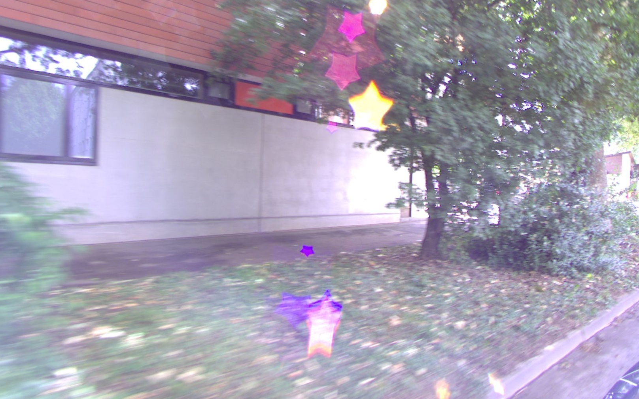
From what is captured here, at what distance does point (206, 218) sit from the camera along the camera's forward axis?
9.29 metres

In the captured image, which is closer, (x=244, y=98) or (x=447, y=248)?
(x=244, y=98)

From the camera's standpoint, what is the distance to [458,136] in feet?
15.8

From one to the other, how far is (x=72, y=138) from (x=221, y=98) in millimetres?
3285

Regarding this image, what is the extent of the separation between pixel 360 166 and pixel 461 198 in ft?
23.4

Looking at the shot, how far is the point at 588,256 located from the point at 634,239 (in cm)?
237

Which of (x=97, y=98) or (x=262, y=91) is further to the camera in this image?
(x=97, y=98)

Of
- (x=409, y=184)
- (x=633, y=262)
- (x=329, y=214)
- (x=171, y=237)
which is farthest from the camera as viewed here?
(x=329, y=214)

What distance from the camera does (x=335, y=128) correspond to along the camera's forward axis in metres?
11.8

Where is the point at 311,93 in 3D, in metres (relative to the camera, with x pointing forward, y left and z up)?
(4.94, 0.10, 1.30)

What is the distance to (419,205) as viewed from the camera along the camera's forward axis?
5111 millimetres

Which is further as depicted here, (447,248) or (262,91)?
(447,248)

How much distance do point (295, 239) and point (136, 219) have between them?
3.51 metres

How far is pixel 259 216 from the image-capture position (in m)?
10.2

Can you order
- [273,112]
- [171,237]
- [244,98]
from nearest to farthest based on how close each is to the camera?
[244,98] < [171,237] < [273,112]

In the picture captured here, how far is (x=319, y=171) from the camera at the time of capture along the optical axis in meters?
11.5

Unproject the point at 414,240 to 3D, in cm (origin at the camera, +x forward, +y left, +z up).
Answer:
(923, -223, -92)

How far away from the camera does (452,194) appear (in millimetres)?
5026

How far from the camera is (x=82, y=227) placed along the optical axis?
764 centimetres

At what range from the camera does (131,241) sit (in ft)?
26.5

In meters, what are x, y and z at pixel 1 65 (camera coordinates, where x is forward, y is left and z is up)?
(6.75, 5.55, 2.25)

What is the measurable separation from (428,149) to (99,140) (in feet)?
21.3

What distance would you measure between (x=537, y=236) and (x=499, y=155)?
166cm
